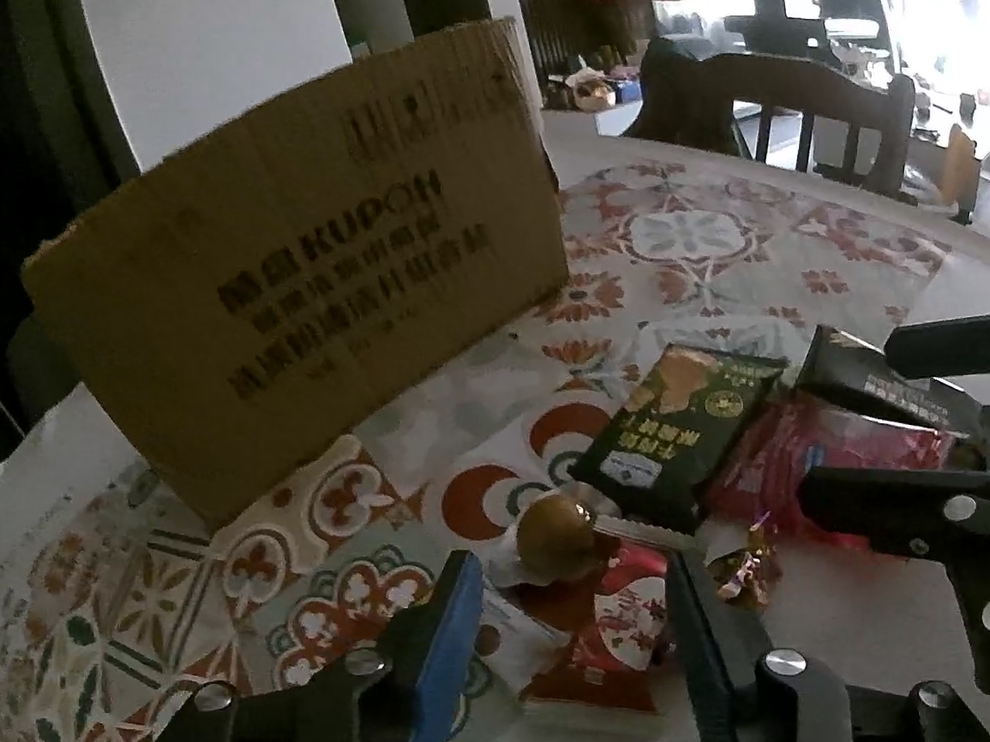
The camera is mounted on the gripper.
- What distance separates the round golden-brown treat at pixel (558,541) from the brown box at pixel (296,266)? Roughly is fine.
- ~14 cm.
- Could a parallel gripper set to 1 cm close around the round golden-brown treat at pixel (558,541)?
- No.
